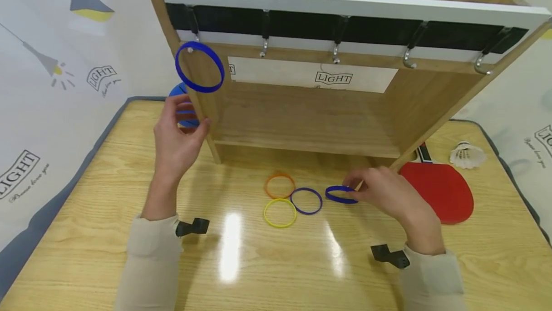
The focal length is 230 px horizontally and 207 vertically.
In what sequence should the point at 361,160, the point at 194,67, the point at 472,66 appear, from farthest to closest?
1. the point at 361,160
2. the point at 194,67
3. the point at 472,66

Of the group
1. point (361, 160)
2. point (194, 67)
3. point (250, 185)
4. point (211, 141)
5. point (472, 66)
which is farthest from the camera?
point (361, 160)

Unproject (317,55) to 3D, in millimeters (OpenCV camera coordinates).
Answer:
(49, -133, 274)

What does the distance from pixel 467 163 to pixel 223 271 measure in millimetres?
616

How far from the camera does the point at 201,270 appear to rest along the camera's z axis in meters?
0.408

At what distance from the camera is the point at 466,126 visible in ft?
2.102

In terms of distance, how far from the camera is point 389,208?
34.3cm

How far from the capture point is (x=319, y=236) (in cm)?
45.0

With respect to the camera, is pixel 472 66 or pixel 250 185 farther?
pixel 250 185

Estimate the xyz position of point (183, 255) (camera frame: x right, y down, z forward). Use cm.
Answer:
(-17.2, 20.6, 42.1)

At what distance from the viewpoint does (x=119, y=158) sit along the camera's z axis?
0.539 m

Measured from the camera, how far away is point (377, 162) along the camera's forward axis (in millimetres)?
567

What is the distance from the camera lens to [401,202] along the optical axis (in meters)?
0.333

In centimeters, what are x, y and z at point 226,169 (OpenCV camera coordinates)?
(-11.8, 3.8, 53.3)

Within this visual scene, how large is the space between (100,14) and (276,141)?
418 mm

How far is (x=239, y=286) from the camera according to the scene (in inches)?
15.62

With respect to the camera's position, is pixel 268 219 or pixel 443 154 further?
pixel 443 154

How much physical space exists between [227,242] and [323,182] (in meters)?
0.249

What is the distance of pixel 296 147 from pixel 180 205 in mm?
276

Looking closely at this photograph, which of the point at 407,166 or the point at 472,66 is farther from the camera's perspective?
the point at 407,166

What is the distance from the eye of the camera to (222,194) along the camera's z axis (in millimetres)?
494

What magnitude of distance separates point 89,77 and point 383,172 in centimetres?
65.4

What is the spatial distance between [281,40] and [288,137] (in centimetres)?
21.8
